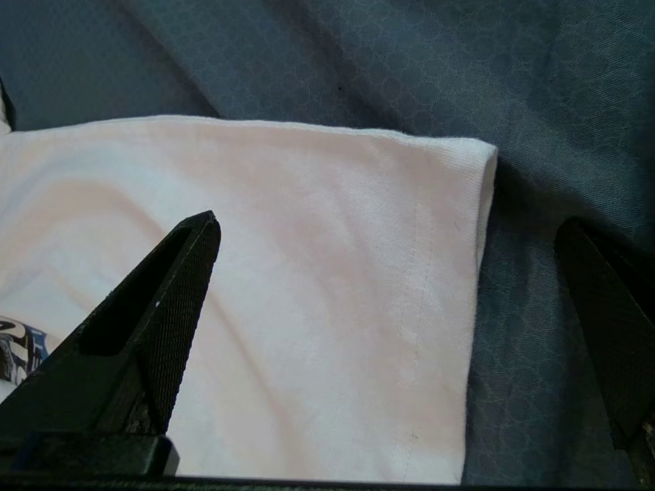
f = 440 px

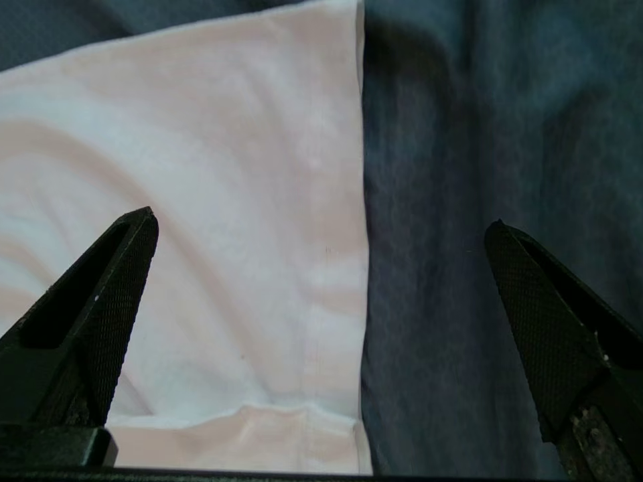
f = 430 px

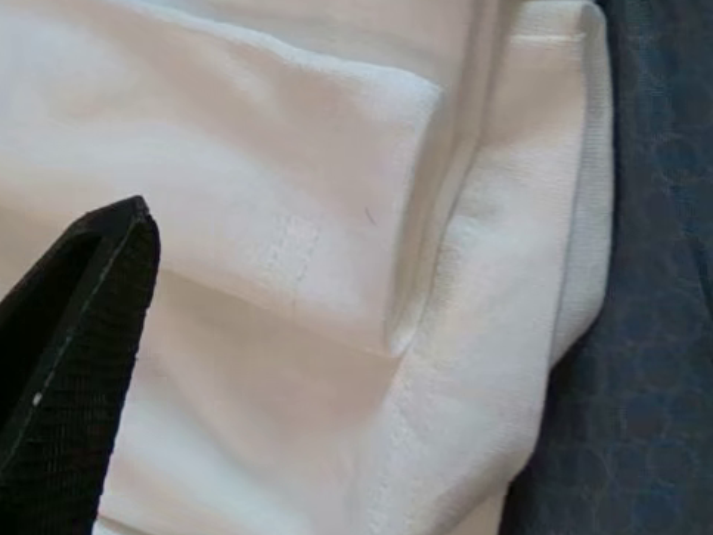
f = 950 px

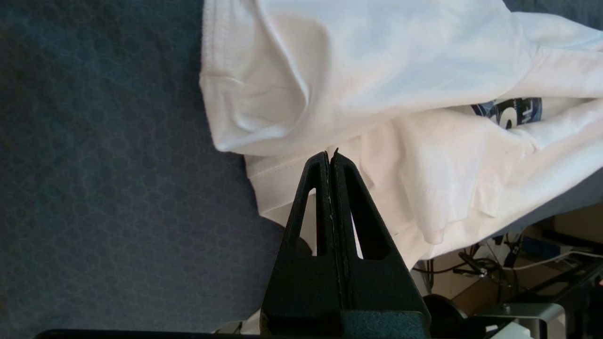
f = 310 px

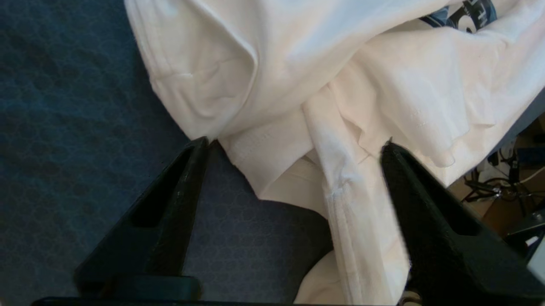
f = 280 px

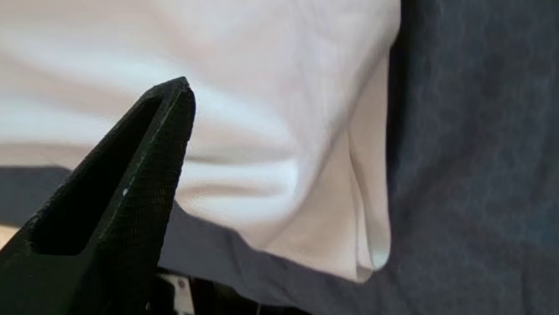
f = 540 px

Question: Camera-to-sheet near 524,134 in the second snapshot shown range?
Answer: Looks like 14.4 centimetres.

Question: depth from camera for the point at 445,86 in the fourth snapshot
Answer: About 16.8 centimetres.

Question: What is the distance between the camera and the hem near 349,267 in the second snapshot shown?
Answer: 18.8 centimetres.

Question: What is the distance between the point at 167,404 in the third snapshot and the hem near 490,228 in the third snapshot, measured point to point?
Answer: It comes to 8.5 centimetres.

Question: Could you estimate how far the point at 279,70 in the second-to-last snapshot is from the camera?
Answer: About 11.2 centimetres.

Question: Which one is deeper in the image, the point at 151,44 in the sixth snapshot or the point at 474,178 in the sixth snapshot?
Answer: I think the point at 151,44 in the sixth snapshot.

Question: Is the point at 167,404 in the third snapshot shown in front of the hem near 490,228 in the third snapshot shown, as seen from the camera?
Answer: no

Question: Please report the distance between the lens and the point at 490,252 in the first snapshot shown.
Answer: Roughly 13.2 centimetres from the viewpoint.

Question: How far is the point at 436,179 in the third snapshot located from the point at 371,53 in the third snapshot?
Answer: Just about 2.4 centimetres.

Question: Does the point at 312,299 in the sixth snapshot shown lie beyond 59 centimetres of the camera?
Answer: no

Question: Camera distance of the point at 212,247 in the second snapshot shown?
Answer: Roughly 21.4 centimetres.

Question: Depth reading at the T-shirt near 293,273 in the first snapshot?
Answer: Maybe 18.2 centimetres.

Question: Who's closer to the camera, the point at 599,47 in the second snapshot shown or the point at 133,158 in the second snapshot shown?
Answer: The point at 599,47 in the second snapshot shown, it seems.

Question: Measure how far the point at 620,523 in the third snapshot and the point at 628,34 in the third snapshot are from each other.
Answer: About 8.1 centimetres.

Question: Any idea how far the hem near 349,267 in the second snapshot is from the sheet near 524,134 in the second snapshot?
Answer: 8.2 centimetres or so.

